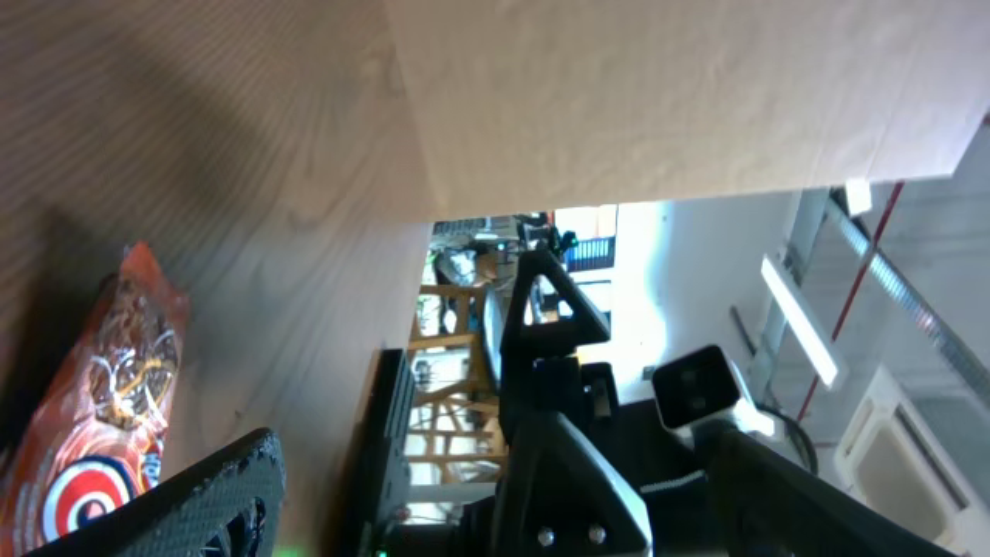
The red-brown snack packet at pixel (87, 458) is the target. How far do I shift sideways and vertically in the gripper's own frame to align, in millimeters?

135 millimeters left, then 54 millimeters down.

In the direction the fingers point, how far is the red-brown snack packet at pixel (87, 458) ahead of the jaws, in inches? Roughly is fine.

2 inches.

